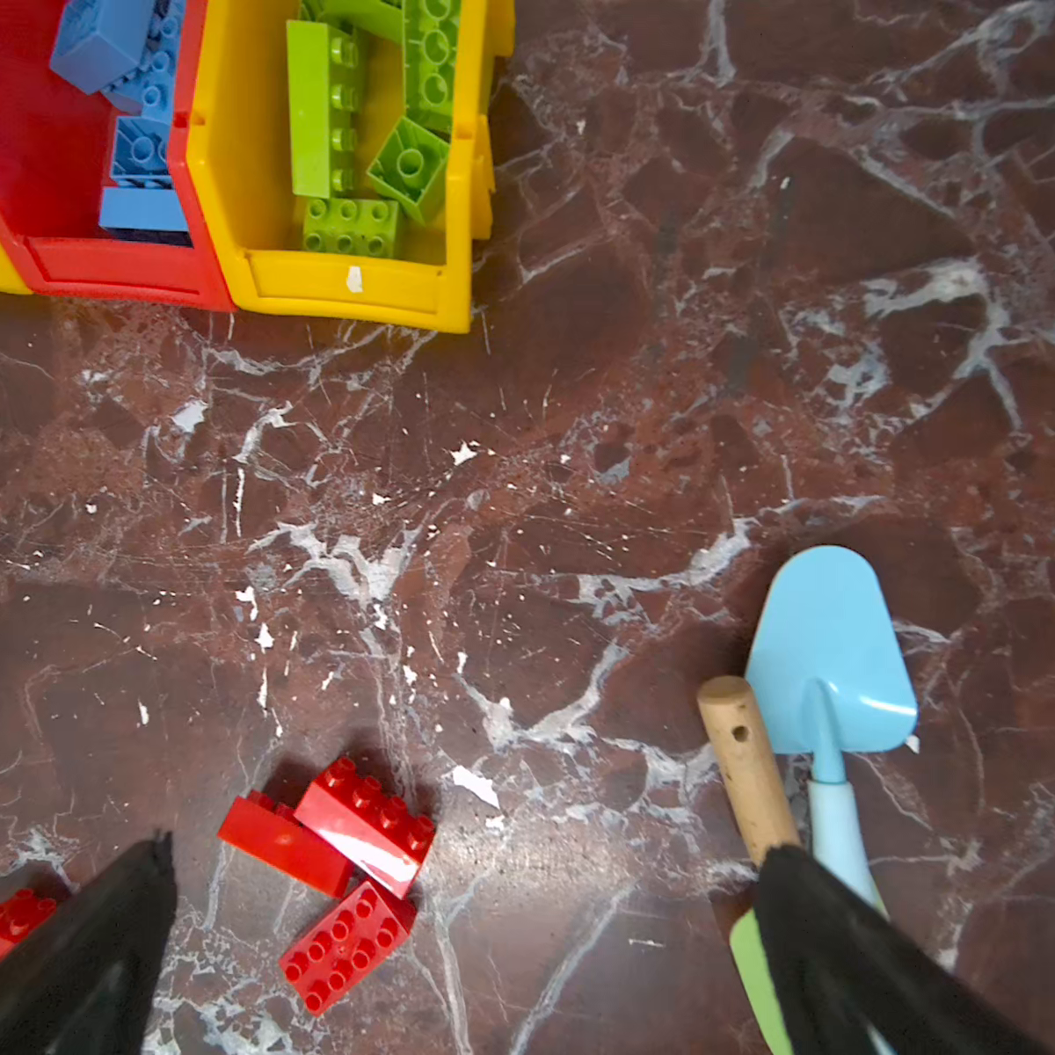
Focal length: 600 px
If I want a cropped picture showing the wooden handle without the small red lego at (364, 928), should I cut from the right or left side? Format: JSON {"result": "left"}
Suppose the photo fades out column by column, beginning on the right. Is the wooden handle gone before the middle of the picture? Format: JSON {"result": "yes"}
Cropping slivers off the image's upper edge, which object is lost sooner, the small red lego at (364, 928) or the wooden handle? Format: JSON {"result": "the wooden handle"}
